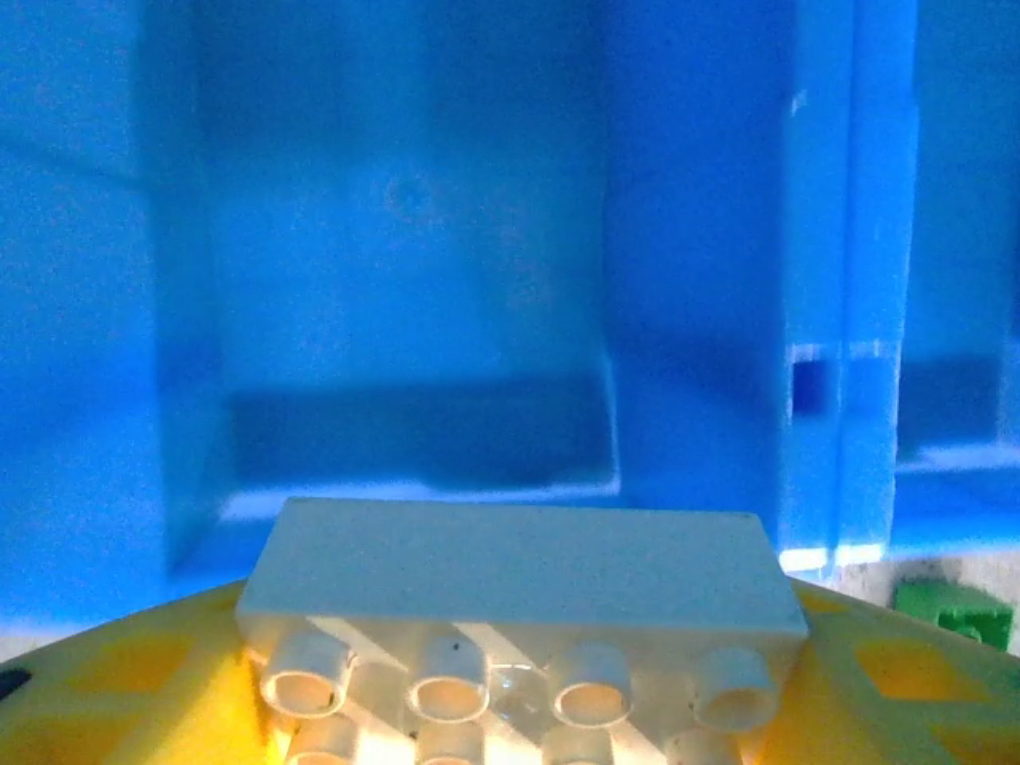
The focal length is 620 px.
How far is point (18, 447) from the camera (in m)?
0.11
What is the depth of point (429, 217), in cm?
19.9
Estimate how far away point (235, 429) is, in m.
0.20
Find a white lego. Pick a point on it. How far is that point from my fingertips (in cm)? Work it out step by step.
Where the fingertips would meet: pixel (518, 609), depth ~ 9.3 cm
White lego: pixel (469, 633), depth ~ 6.6 cm
Forward = object depth - fingertip depth = 6.6 - 9.3 = -2.7 cm
Right of the fingertips ~ -0.6 cm
Down from the fingertips ~ -0.8 cm
Distance = sqrt(forward**2 + right**2 + down**2) = sqrt((-2.7)**2 + (-0.6)**2 + (-0.8)**2) = 2.9 cm
